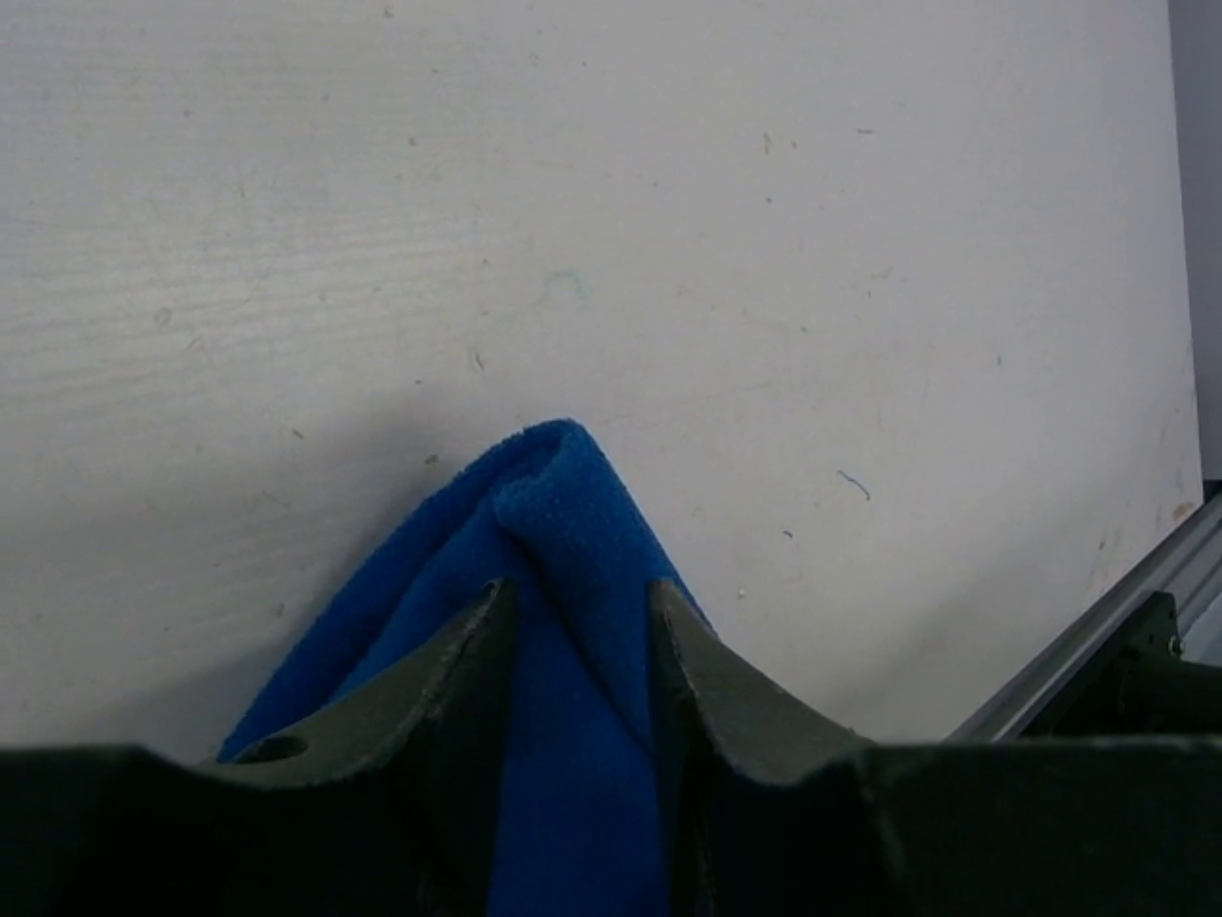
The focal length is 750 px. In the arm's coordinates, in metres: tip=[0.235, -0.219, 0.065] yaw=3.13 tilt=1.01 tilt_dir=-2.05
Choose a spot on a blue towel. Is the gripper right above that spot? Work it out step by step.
Blue towel: pixel (541, 514)
Going straight down, the gripper lands at: (504, 570)
Gap right in the picture ≈ 0.004 m
Gap up in the picture ≈ 0.014 m
Picture right, in the arm's axes = (cos(yaw), sin(yaw)) = (cos(3.13), sin(3.13)) = (-1.000, 0.012)
Picture up, in the arm's axes = (-sin(yaw), cos(yaw)) = (-0.012, -1.000)
Move = gap right · picture right + gap up · picture up = 0.004 · (-1.000, 0.012) + 0.014 · (-0.012, -1.000) = (-0.004, -0.014) m
Target = tip + move = (0.235, -0.219) + (-0.004, -0.014) = (0.231, -0.233) m
Length of the move = √((-0.004)² + (-0.014)²) = 0.015 m
Lined up (within 0.02 m)? 0.015 < 0.02, so yes
